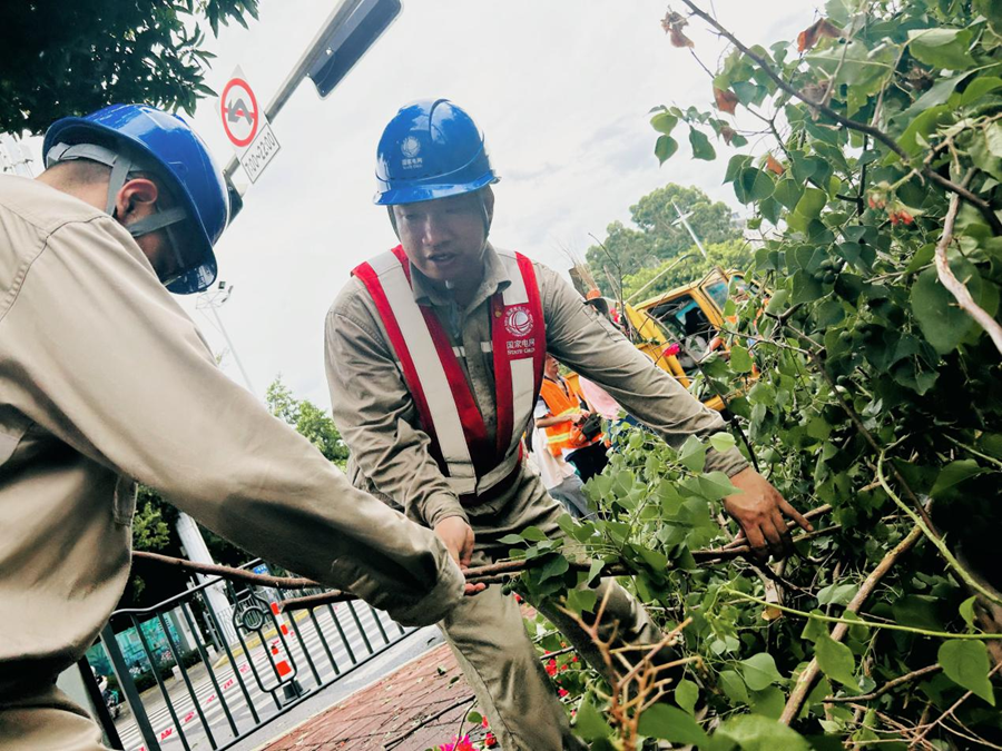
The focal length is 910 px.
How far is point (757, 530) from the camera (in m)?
1.63
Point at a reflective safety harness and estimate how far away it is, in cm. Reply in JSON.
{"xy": [450, 377], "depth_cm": 188.0}
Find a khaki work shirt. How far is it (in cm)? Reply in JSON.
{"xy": [396, 412], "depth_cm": 181.7}
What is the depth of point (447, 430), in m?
1.87
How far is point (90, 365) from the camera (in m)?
1.05
